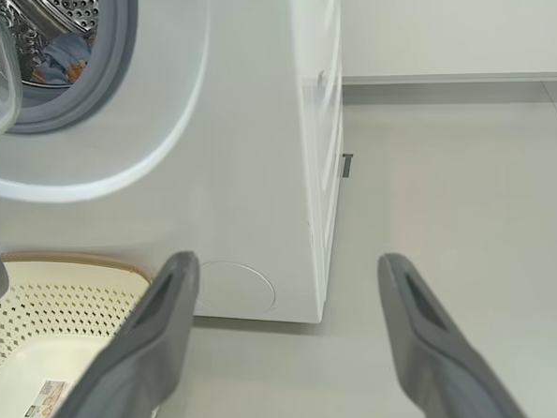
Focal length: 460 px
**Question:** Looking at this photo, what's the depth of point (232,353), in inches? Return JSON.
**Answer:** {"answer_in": 22.6}

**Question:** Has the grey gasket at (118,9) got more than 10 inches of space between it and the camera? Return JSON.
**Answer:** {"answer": true}

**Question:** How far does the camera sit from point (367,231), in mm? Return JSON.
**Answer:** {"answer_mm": 728}

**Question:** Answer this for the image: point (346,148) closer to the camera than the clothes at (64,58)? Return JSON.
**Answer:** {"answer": false}

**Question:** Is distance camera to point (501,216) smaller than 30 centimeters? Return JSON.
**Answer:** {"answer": false}

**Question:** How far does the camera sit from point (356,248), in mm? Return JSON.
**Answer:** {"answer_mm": 703}

